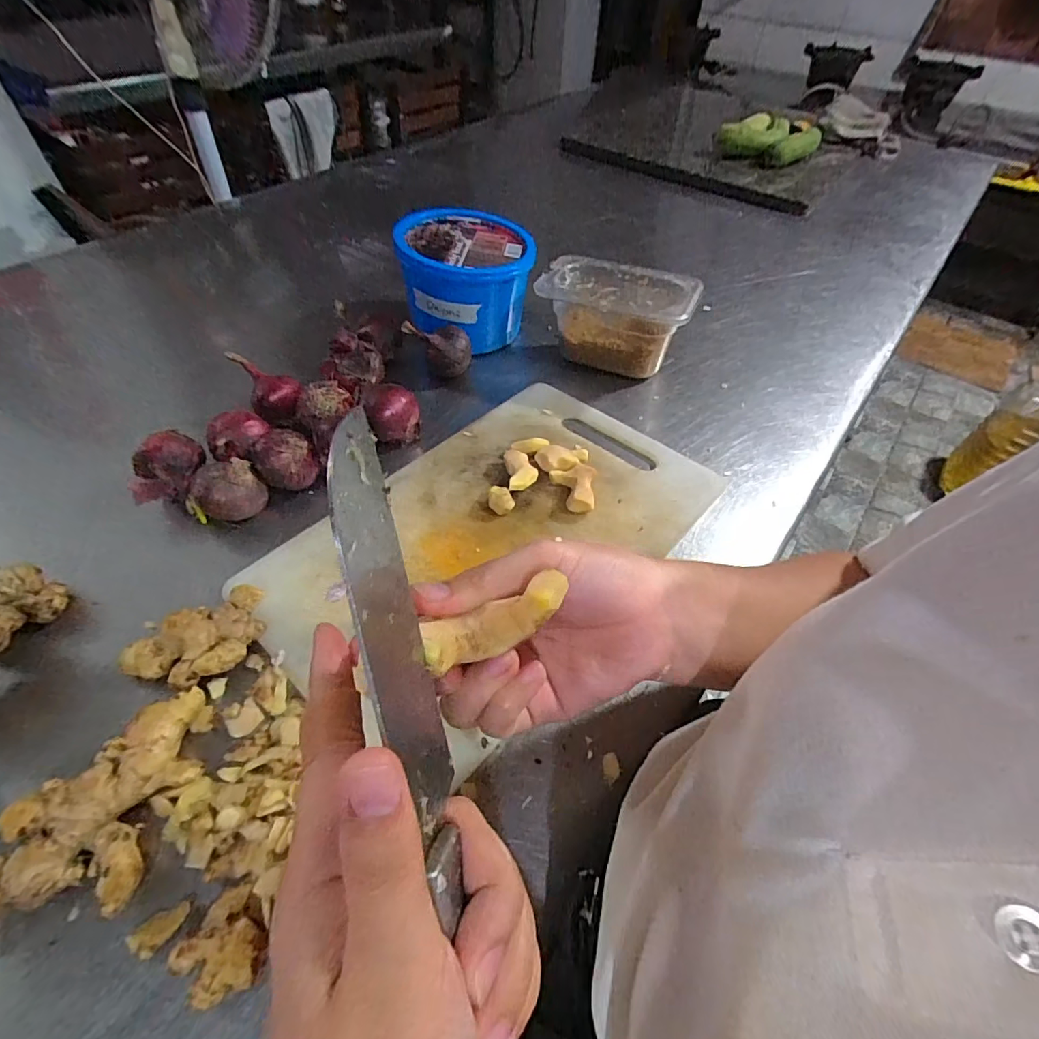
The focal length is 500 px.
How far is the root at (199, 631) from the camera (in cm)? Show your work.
Endpoints: (119, 661), (259, 604)
Actual size ≈ 11.0 cm
Size in pixels = sqrt((259 - 119)^2 + (661 - 604)^2) = 151 px
Depth = focal length * actual size / size in pixels = 500 * 11.0 / 151 = 36.4 cm
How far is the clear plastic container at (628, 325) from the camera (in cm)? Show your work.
Endpoints: (533, 285), (691, 316)
Actual size ≈ 19.5 cm
Size in pixels = sqrt((691 - 533)^2 + (316 - 285)^2) = 161 px
Depth = focal length * actual size / size in pixels = 500 * 19.5 / 161 = 60.6 cm
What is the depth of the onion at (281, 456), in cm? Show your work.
Endpoints: (251, 460), (319, 460)
Actual size ≈ 6.3 cm
Size in pixels = 319 - 251 = 68 px
Depth = focal length * actual size / size in pixels = 500 * 6.3 / 68 = 46.3 cm
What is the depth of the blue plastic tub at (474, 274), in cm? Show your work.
Endpoints: (471, 208), (472, 355)
Actual size ≈ 18.8 cm
Size in pixels = sqrt((472 - 471)^2 + (355 - 208)^2) = 147 px
Depth = focal length * actual size / size in pixels = 500 * 18.8 / 147 = 63.9 cm
